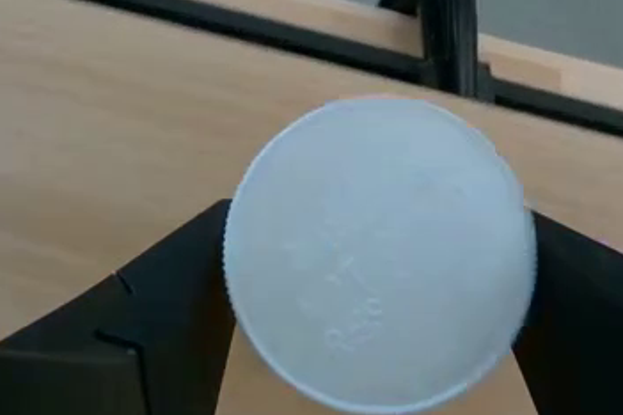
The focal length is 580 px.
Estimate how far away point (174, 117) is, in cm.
15.5
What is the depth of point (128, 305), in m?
0.067
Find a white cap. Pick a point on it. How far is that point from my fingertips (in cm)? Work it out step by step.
Where the fingertips would meet: pixel (377, 232), depth ≈ 10.9 cm
White cap: pixel (378, 258), depth ≈ 8.6 cm
Forward = object depth - fingertip depth = 8.6 - 10.9 = -2.3 cm
Right of the fingertips ≈ -0.2 cm
Down from the fingertips ≈ 0.0 cm
Total distance = √(forward² + right² + down²) = √((-2.3)² + (-0.2)² + 0.0²) = 2.3 cm
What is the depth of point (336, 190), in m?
0.088
